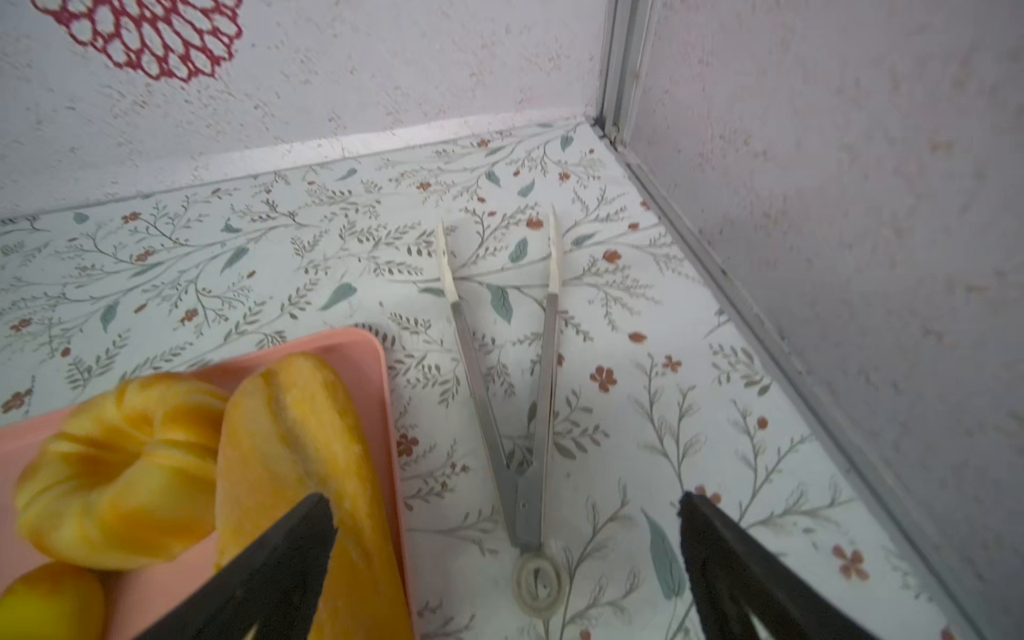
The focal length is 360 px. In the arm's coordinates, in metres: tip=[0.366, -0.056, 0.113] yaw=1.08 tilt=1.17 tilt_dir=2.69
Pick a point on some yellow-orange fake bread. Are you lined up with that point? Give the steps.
Yellow-orange fake bread: at (115, 489)
Where the gripper would land if lowered vertically: (521, 570)
Error right in the image: about -0.178 m
Error up in the image: about 0.025 m
Image right, in the arm's axes = (cos(yaw), sin(yaw)) = (cos(1.08), sin(1.08)) = (0.471, 0.882)
Image up, in the arm's axes = (-sin(yaw), cos(yaw)) = (-0.882, 0.471)
Move = error right * image right + error up * image up = -0.178 * (0.471, 0.882) + 0.025 * (-0.882, 0.471) = (-0.106, -0.145) m
Goal = tip + move = (0.366, -0.056) + (-0.106, -0.145) = (0.260, -0.201) m
Distance to move = sqrt((-0.106)^2 + (-0.145)^2) = 0.180 m
Lined up (within 0.02 m)? 0.180 >= 0.02, so no
